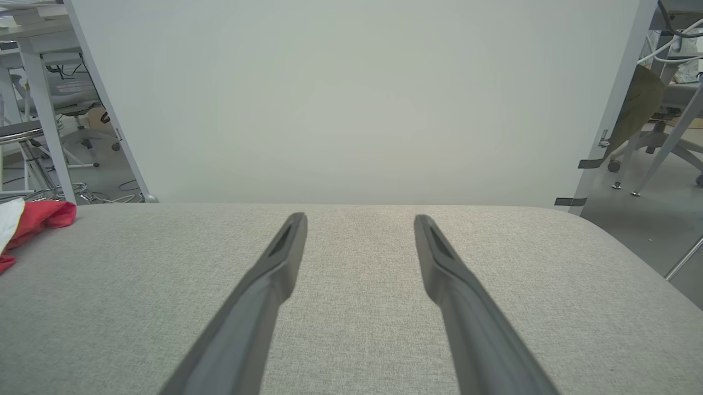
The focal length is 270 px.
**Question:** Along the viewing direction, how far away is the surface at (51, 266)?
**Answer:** 346mm.

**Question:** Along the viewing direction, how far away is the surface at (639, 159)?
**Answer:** 1709mm.

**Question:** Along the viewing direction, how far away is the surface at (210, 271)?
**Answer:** 322mm.

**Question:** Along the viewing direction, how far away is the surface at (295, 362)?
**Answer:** 223mm.

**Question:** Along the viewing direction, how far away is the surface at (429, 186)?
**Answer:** 649mm.

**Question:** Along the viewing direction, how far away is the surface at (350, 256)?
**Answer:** 340mm.

